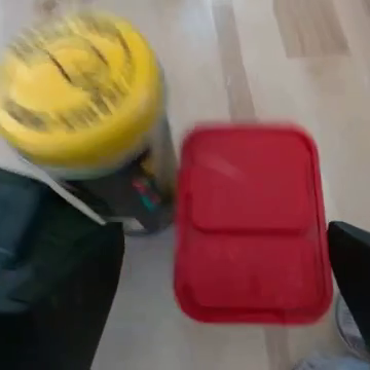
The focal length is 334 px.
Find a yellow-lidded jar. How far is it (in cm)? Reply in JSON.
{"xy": [74, 88], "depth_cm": 8.6}
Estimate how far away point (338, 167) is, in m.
0.193
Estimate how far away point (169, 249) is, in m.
0.179
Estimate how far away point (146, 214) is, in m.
0.141
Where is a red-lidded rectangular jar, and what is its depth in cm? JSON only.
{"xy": [251, 222], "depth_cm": 10.1}
